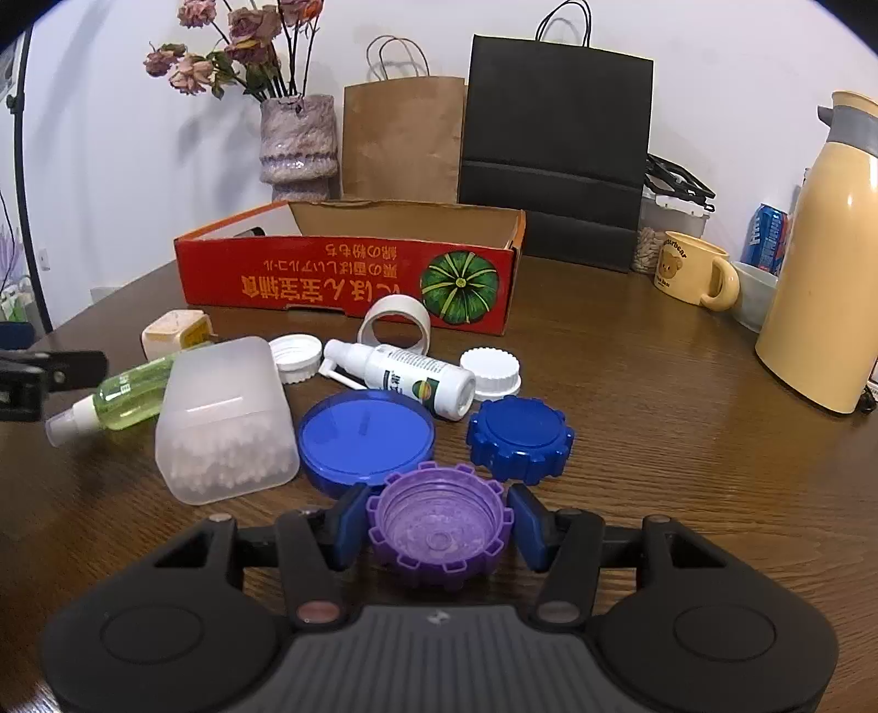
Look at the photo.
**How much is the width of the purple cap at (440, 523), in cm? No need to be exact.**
Approx. 5 centimetres.

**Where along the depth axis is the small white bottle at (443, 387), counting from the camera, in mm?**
Approx. 211 millimetres.

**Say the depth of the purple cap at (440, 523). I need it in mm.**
Approx. 135 millimetres.

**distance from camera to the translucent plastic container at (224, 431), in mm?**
Approx. 151 millimetres.

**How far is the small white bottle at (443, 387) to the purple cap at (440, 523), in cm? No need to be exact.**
Approx. 9 centimetres.

